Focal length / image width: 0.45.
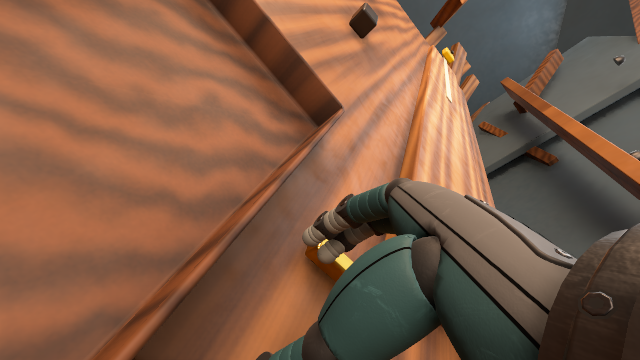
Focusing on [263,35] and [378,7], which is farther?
[378,7]

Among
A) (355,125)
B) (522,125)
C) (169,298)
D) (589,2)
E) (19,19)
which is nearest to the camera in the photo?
(169,298)

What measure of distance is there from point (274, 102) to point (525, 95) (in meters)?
1.743

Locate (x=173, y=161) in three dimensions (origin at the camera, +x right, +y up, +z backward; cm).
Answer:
(-8.5, 1.1, -17.3)

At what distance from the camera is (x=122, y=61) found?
0.598ft

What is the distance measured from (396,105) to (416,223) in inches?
21.07

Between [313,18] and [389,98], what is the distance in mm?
199

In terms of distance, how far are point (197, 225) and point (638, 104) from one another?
6.593 ft

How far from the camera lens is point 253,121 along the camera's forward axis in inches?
9.55

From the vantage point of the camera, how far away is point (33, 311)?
0.105 m

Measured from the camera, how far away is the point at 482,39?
9.389 ft

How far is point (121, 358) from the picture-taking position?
87 mm

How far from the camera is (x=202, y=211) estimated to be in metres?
0.170

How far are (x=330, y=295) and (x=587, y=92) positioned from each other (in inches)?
82.95

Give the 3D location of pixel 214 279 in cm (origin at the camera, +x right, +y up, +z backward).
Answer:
(-5.7, -5.3, -16.0)

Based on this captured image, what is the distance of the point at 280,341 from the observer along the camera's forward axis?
16.9cm

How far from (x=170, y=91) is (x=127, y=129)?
4.7cm

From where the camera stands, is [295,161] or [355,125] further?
[355,125]

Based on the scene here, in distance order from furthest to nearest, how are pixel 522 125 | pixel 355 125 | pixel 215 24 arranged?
pixel 522 125, pixel 355 125, pixel 215 24

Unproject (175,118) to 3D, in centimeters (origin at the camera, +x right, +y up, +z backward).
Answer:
(-9.2, 3.9, -18.9)

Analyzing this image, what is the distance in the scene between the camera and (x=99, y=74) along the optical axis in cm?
16.7

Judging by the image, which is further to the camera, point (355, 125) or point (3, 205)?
point (355, 125)

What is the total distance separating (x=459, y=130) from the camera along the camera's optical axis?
77.6 cm
